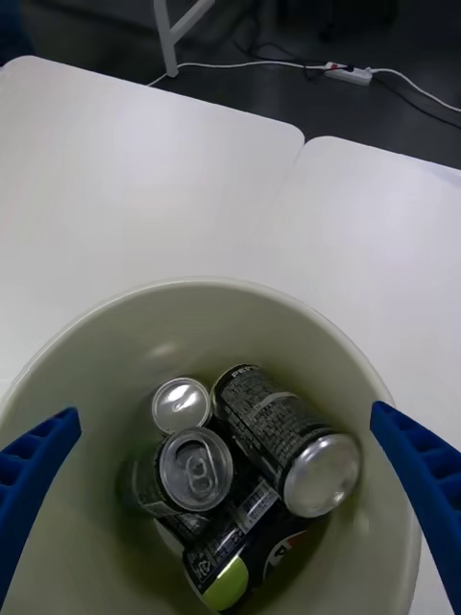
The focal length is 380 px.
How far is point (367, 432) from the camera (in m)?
0.20
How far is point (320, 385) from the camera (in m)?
0.24
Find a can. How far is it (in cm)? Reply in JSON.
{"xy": [309, 464], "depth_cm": 20.3}
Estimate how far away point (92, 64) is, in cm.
210.5
